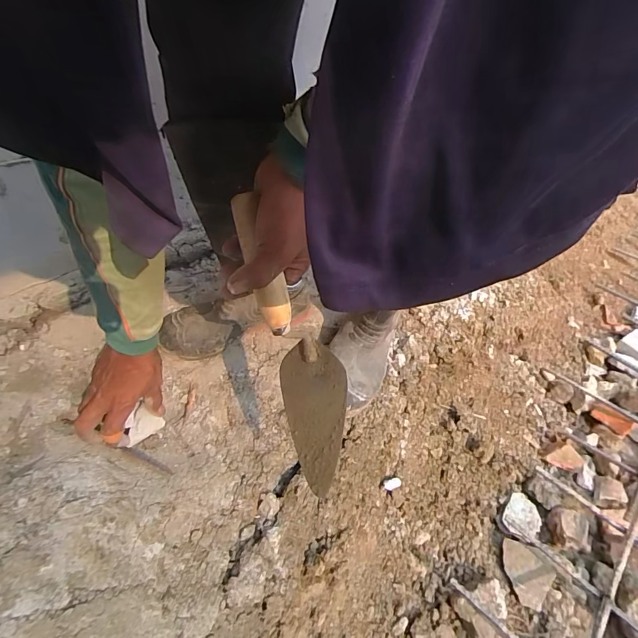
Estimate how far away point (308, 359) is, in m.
0.372
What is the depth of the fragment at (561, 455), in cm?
84.4
